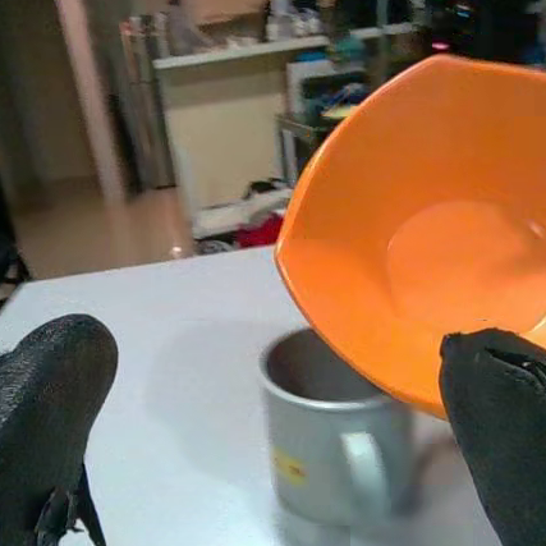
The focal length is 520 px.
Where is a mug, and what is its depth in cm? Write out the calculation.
Position in the image: (333, 430)
Edge pixels: (268, 435), (416, 419)
Size in the image = √((416 - 268)² + (435 - 419)²) = 149 px
True size ≈ 7.6 cm
Distance from the camera = focal length · true size / size in the image = 520 · 7.6 / 149 = 26.5 cm
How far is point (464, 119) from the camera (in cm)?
26.4
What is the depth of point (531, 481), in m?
0.072
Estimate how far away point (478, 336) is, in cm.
8.8
